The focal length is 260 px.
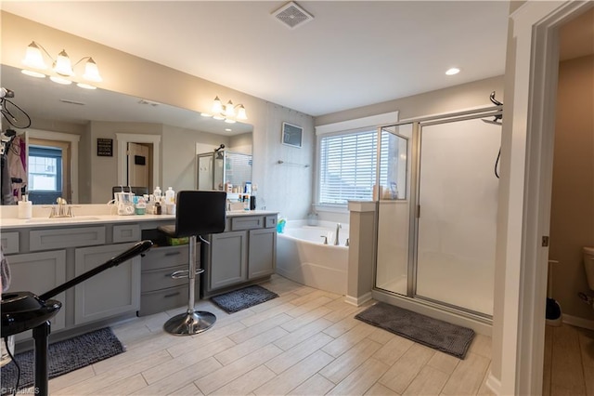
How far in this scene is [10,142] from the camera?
2.07 metres

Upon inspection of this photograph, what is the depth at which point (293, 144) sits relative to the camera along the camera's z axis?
428cm

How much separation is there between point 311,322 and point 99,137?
2583 millimetres

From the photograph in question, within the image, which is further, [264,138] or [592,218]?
[264,138]

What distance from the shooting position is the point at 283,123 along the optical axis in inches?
161

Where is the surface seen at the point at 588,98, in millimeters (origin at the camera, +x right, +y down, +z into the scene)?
(2595, -887, 2354)

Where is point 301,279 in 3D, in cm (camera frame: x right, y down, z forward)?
(5, 101, 330)

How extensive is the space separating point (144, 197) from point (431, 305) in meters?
3.02

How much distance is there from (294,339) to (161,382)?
916 mm

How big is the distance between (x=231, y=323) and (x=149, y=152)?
1.91 meters

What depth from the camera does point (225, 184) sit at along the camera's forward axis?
11.3ft

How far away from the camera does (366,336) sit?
2.12 metres

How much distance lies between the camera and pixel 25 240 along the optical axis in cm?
176

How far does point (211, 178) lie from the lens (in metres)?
3.33

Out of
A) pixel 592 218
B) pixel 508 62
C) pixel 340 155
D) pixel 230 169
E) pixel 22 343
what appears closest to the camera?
pixel 508 62

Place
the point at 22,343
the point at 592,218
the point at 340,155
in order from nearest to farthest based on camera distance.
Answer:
the point at 22,343 < the point at 592,218 < the point at 340,155

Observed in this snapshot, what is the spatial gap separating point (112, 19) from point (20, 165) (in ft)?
4.49

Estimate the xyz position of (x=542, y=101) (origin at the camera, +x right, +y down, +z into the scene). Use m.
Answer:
(1.20, -0.47, 1.29)

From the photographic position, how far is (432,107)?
3.35 metres

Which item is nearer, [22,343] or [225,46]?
[22,343]

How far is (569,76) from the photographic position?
2.45 m

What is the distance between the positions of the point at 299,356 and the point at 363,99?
327cm

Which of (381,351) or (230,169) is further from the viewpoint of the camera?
(230,169)
